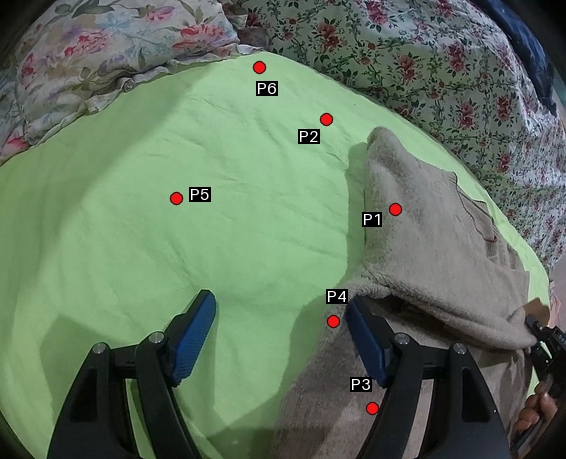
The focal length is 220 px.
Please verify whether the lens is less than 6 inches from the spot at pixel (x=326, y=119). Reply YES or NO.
NO

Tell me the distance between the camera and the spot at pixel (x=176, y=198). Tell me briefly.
Depth: 5.3 inches.

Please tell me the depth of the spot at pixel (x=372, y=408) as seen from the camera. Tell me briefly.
Approximately 3.7 inches.

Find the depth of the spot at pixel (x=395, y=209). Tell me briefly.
Somewhere near 5.9 inches.

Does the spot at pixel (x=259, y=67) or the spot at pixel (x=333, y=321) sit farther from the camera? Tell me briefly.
Looks like the spot at pixel (x=259, y=67).

